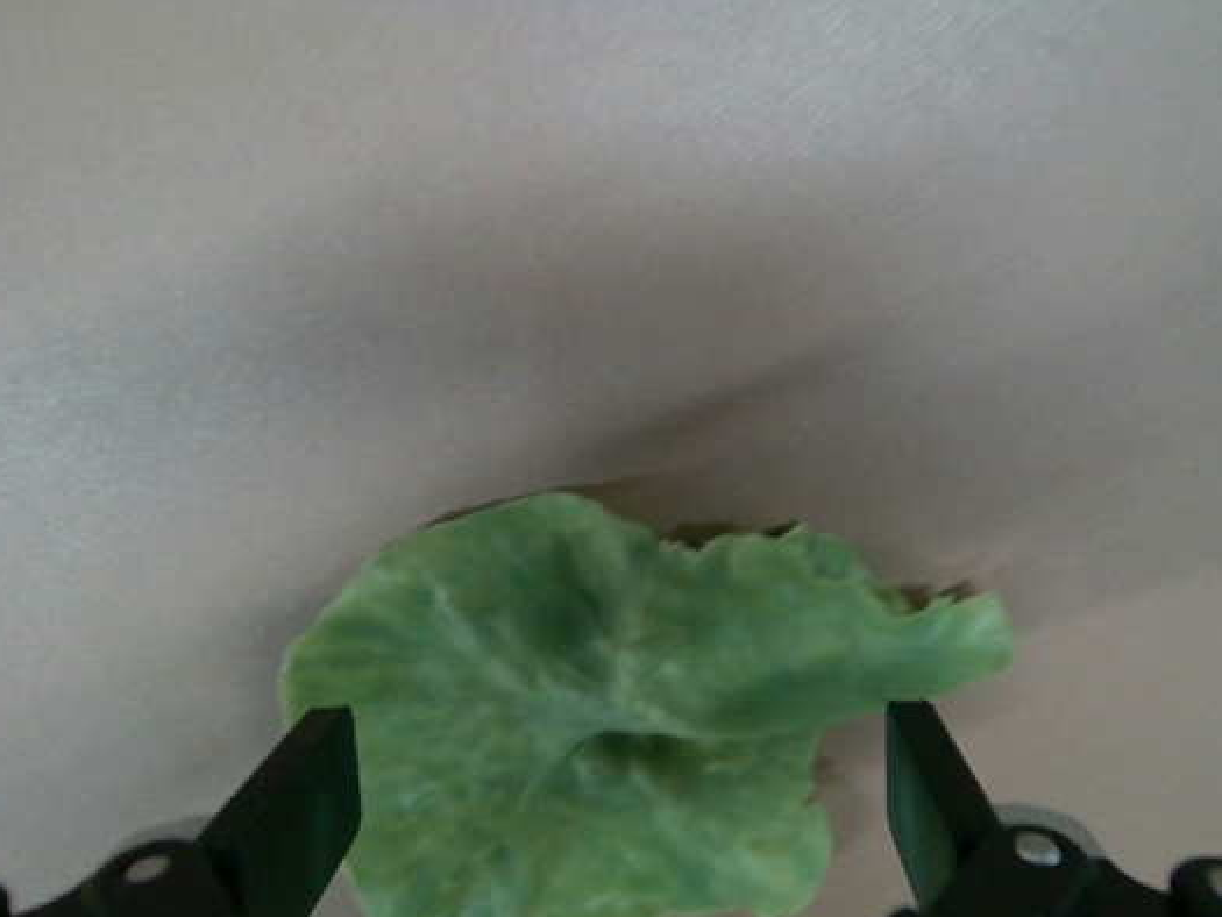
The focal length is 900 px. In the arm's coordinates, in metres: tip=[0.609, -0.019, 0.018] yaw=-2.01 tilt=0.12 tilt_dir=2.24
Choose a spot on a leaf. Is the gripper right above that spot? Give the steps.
Leaf: at (608, 724)
Spot straight below the gripper: (631, 673)
Offset right in the picture ~ -0.006 m
Offset up in the picture ~ -0.016 m
Picture right, in the arm's axes = (cos(yaw), sin(yaw)) = (cos(-2.01), sin(-2.01)) = (-0.425, -0.905)
Picture up, in the arm's axes = (-sin(yaw), cos(yaw)) = (0.905, -0.425)
Move = offset right * picture right + offset up * picture up = -0.006 * (-0.425, -0.905) + (-0.016) * (0.905, -0.425) = (-0.012, 0.012) m
Target = tip + move = (0.609, -0.019) + (-0.012, 0.012) = (0.597, -0.007) m
Distance to move = sqrt((-0.012)**2 + 0.012**2) = 0.017 m
Lined up (within 0.02 m)? 0.017 < 0.02, so yes
